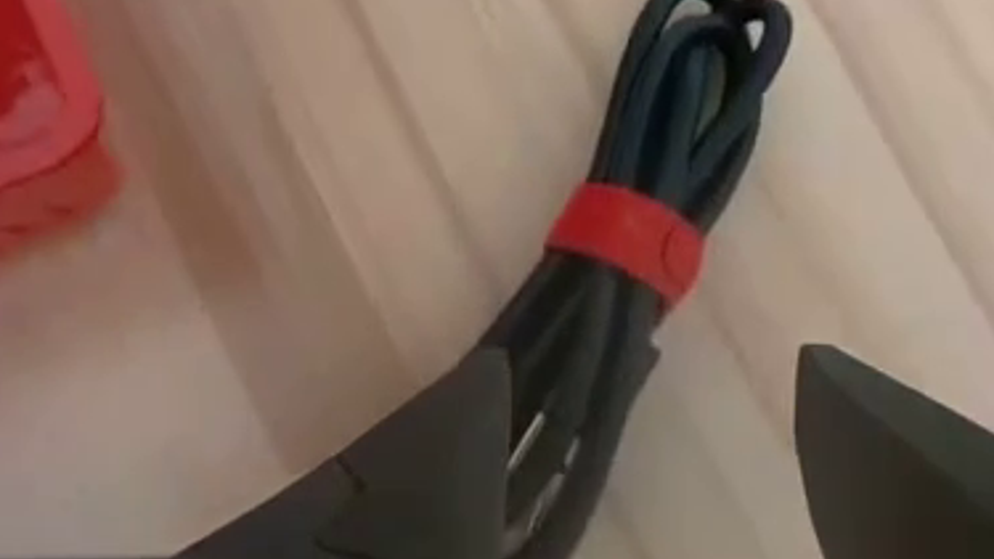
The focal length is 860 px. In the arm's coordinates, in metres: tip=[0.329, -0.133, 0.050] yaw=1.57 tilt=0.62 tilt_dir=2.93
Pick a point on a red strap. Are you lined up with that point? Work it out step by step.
Red strap: at (618, 229)
Going straight down, the gripper lands at: (605, 399)
Offset right in the picture ≈ 0.001 m
Offset up in the picture ≈ 0.029 m
Picture right, in the arm's axes = (cos(yaw), sin(yaw)) = (cos(1.57), sin(1.57)) = (0.001, 1.000)
Picture up, in the arm's axes = (-sin(yaw), cos(yaw)) = (-1.000, 0.001)
Move = offset right × picture right + offset up × picture up = 0.001 × (0.001, 1.000) + 0.029 × (-1.000, 0.001) = (-0.029, 0.001) m
New position = tip + move = (0.329, -0.133) + (-0.029, 0.001) = (0.300, -0.132) m
Length of the move = √((-0.029)² + 0.001²) = 0.029 m
Lined up (within 0.02 m)? 0.029 ≥ 0.02, so no
